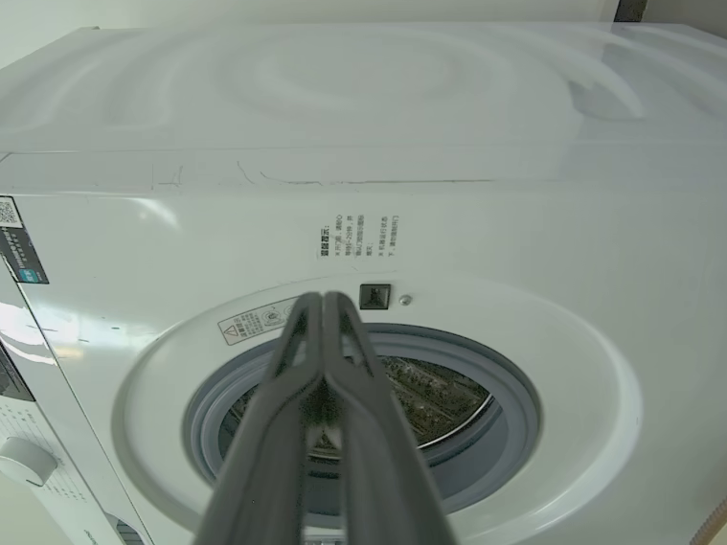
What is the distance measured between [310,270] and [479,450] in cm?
36.9

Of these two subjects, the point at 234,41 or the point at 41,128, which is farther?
the point at 234,41

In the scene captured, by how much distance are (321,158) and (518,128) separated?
0.482 ft

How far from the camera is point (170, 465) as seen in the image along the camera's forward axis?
0.471m

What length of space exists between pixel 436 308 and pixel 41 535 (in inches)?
53.66

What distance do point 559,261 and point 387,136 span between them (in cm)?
13.9

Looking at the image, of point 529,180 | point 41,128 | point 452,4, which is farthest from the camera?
point 452,4

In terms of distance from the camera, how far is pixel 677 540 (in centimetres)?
61.2

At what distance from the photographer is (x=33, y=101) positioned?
0.363 meters

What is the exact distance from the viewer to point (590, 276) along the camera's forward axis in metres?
0.327

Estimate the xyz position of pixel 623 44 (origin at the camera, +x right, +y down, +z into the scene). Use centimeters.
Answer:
(32.0, -28.2, 61.0)

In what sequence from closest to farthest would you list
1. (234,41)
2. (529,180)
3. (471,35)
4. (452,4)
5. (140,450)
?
(529,180) → (140,450) → (234,41) → (471,35) → (452,4)

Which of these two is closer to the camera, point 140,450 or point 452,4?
point 140,450

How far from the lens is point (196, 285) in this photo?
30.6cm

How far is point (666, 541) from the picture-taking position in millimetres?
611

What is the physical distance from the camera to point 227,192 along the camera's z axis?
0.269 m

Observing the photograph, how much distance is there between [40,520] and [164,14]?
1.281 m

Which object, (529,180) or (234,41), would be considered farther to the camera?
(234,41)

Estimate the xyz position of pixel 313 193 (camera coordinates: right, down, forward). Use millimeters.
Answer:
(-29, -46, 273)

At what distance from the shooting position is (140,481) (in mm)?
472

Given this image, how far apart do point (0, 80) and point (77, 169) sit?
236 mm

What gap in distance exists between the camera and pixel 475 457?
55.4 cm

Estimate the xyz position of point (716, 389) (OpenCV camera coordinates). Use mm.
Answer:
(296, 98, 415)
